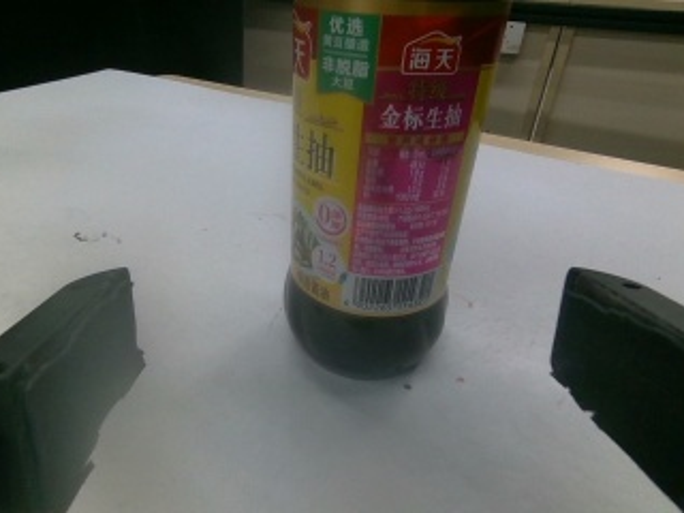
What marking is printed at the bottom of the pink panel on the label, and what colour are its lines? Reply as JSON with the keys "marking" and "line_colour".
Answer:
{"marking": "barcode", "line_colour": "black"}
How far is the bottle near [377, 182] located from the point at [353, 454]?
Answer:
Looks like 3.5 inches.
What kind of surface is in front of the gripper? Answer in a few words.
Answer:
A white tabletop
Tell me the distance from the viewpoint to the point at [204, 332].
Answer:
Maybe 7.8 inches.
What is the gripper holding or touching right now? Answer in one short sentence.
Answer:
The gripper is open and isn't holding or touching anything.
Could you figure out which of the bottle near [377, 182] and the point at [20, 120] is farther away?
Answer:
That's the point at [20, 120].
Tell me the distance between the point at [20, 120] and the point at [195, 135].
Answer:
My estimate is 7.1 inches.
